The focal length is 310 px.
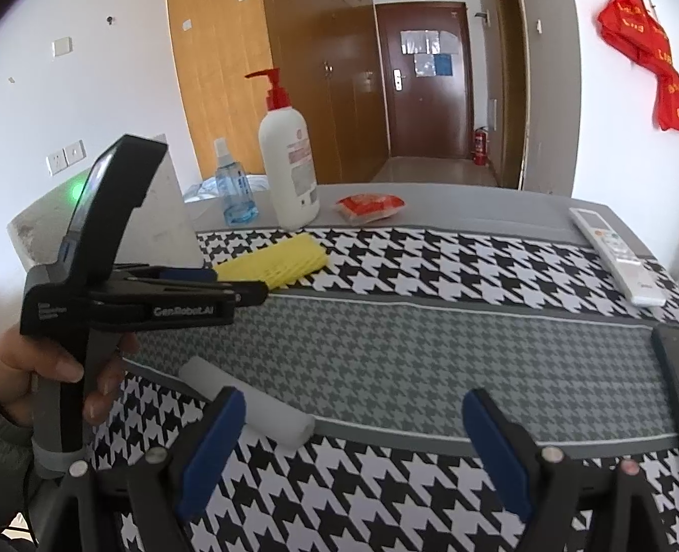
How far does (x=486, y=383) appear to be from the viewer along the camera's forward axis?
0.528ft

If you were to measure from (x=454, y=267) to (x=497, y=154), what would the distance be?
9.539ft

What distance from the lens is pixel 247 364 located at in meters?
0.20

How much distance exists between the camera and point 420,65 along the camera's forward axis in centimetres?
287.9

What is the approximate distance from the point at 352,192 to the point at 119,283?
1.232ft

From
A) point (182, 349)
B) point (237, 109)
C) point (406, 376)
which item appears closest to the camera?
point (406, 376)

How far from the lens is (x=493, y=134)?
263.8 cm

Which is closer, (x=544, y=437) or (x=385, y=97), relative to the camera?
(x=544, y=437)

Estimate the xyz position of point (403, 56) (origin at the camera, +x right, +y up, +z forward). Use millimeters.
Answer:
(693, 2574, 2866)

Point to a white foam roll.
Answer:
[250, 402]

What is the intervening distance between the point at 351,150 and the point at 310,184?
210.2cm

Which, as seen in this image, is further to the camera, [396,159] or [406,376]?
[396,159]

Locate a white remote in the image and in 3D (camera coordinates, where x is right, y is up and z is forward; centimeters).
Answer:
[615, 251], at (28.1, 3.5, 22.1)

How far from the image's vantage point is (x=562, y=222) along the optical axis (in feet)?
1.04

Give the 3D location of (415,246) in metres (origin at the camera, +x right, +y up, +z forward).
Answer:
(0.074, 0.029, 0.299)

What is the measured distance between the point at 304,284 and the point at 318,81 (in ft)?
5.83

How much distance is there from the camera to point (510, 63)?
174.8 centimetres

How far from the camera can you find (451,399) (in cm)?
15.8

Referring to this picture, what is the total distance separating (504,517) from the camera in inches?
3.72
